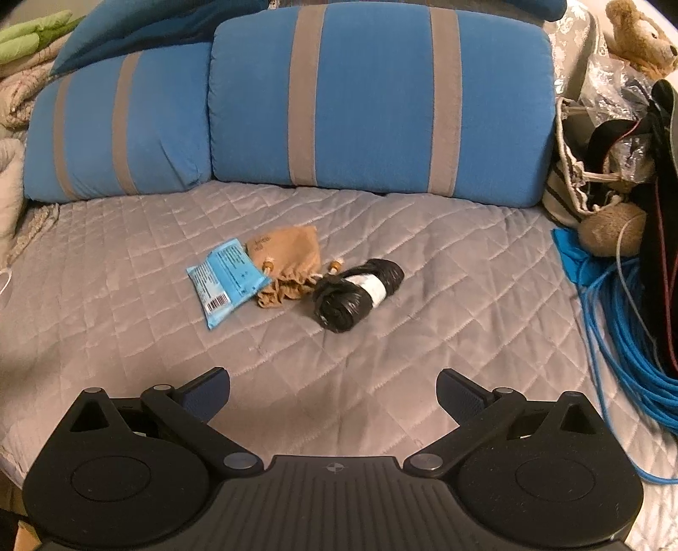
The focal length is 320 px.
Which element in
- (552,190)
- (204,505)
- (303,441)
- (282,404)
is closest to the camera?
(204,505)

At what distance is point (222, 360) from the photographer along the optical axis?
28.4 cm

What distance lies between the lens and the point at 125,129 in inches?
18.35

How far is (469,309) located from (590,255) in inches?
9.39

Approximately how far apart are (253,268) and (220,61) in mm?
395

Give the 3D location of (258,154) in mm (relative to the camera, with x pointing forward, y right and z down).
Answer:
(488, -128, -235)

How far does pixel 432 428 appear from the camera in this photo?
0.23m

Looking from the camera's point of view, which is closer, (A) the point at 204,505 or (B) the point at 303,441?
(A) the point at 204,505

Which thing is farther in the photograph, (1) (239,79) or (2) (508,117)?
(1) (239,79)

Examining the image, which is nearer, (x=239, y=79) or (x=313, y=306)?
(x=313, y=306)

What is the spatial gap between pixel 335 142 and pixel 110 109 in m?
0.48

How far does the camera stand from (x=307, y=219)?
45.3 cm

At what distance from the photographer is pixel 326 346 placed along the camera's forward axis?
0.29m

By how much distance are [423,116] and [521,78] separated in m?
0.18

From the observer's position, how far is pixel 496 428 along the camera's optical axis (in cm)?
6.8

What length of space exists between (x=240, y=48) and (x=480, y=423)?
23.07 inches

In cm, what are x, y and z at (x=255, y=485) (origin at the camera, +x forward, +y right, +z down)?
(4.6, -1.4, 3.3)

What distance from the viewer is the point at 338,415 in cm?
24.0

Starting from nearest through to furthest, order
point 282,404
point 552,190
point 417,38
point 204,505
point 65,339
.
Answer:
point 204,505 < point 282,404 < point 65,339 < point 417,38 < point 552,190

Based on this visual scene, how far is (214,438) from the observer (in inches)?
2.43

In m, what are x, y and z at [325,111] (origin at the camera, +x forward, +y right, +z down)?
(0.426, -0.014, -0.277)

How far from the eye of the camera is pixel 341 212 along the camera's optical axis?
455mm

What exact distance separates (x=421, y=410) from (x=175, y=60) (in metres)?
0.69
